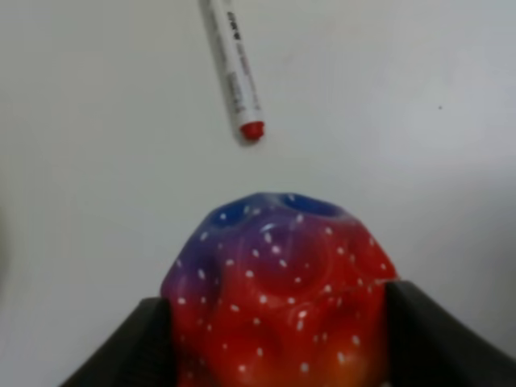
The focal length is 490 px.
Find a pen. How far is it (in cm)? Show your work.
Pixel: (235, 68)
Opposite edges: (224, 72), (249, 65)
Size in pixels = sqrt((249 - 224)**2 + (72 - 65)**2) = 26 px
Physical size ~ 1.6 cm
Depth = focal length * physical size / size in pixels = 490 * 1.6 / 26 = 30.2 cm
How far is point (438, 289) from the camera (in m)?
0.282
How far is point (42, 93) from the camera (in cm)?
30.0
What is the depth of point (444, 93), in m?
0.305
